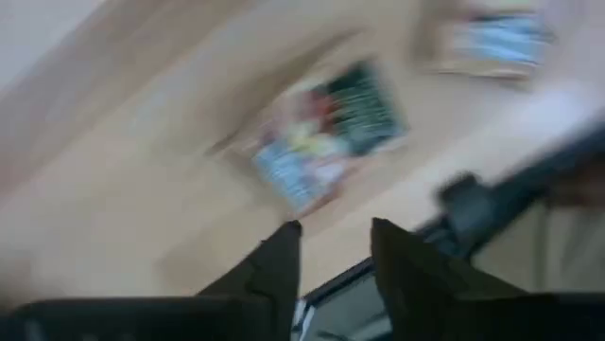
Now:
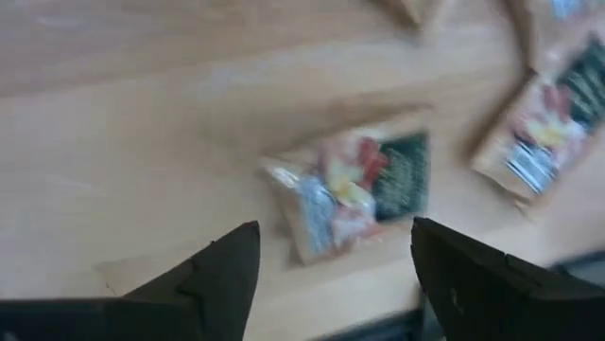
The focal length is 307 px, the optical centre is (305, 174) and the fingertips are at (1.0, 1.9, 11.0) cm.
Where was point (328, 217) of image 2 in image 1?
[306, 171]
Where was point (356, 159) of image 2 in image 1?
[305, 113]
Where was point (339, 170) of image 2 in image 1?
[293, 128]
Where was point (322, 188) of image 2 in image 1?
[285, 150]
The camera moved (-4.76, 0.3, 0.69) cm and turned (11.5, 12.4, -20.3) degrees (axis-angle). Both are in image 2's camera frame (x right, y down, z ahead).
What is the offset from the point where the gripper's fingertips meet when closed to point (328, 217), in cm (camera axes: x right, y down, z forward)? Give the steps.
Match in image 1: (306, 171)
Lens distortion: small
Without the rotation = (306, 171) rotated by (-11.5, -12.4, 20.3) degrees = (229, 221)
Shift in x = 229 - 328 = -99 px
Pixels from centre = 229 - 305 = -76 px
Depth = (focal length * move right - pixels from centre * move ahead) / shift = (307 * (-4.76) - (-76) * 0.69) / (-99) = (-1461.32 - (-52.44)) / (-99) = -1408.88 / (-99) = 14.2 cm
Right of the camera = (x - centre x) * depth / focal length = (328 - 305) * 14.2 / 307 = 1.1 cm
Down from the camera = (y - centre y) * depth / focal length = (217 - 174) * 14.2 / 307 = 2.0 cm
From the fingertips = (right, down, depth) - fingertips = (1.1, 2.0, 14.2) - (1.0, 1.9, 11.0) = (0.1, 0.1, 3.2) cm
Between the fingers? no
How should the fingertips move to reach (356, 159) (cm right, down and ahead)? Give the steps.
Match in image 1: (305, 113)
Lens distortion: small
Without the rotation = (305, 113) rotated by (-11.5, -12.4, 20.3) degrees = (250, 166)
Shift in x = 250 - 356 = -106 px
Pixels from centre = 250 - 305 = -55 px
Depth = (focal length * move right - pixels from centre * move ahead) / shift = (307 * (-4.76) - (-55) * 0.69) / (-106) = (-1461.32 - (-37.95)) / (-106) = -1423.37 / (-106) = 13.4 cm
Right of the camera = (x - centre x) * depth / focal length = (356 - 305) * 13.4 / 307 = 2.2 cm
Down from the camera = (y - centre y) * depth / focal length = (159 - 174) * 13.4 / 307 = -0.7 cm
From the fingertips = (right, down, depth) - fingertips = (2.2, -0.7, 13.4) - (1.0, 1.9, 11.0) = (1.2, -2.6, 2.4) cm
Between the fingers? no
